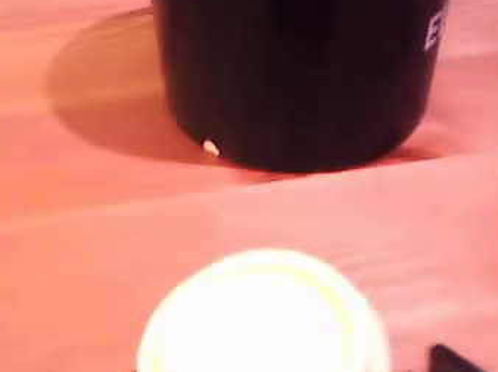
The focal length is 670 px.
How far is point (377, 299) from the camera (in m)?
0.151
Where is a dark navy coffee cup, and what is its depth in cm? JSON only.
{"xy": [301, 12], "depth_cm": 14.6}
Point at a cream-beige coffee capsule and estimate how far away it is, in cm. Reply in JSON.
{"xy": [261, 369], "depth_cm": 8.8}
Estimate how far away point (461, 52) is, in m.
0.220
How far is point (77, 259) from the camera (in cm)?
16.0
